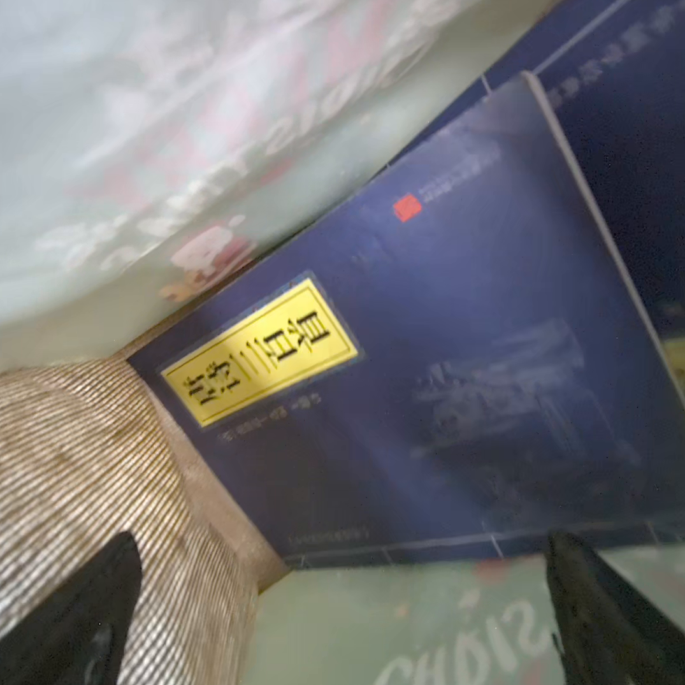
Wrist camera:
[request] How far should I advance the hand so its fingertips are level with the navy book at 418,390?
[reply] 5.4 cm
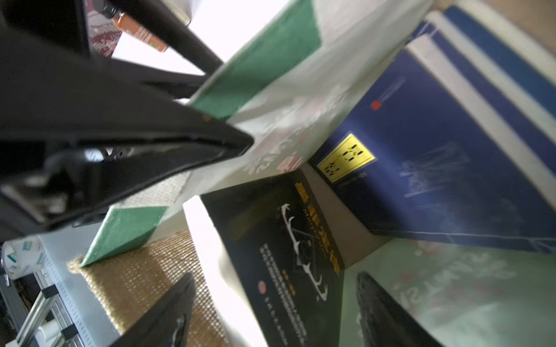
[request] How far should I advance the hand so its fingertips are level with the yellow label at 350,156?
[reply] 12.1 cm
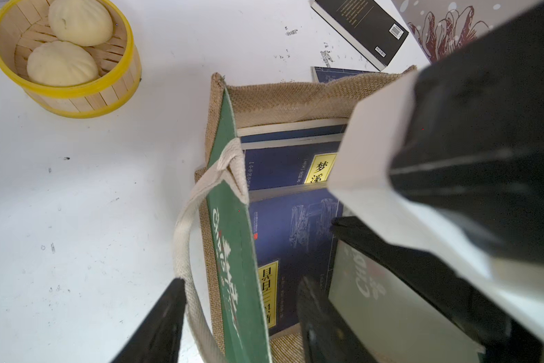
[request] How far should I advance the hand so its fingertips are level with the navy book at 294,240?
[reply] 13.5 cm
